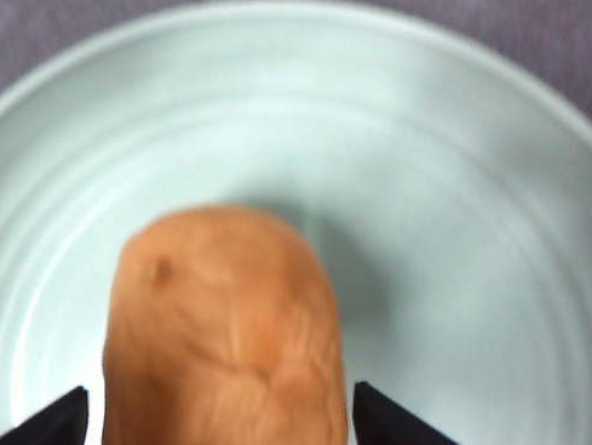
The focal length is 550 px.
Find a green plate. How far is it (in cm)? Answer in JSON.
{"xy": [453, 165], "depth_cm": 13.5}
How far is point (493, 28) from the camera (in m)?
0.147
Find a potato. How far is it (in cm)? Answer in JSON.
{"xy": [222, 383], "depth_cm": 9.8}
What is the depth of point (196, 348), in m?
0.100
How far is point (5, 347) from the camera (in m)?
0.154
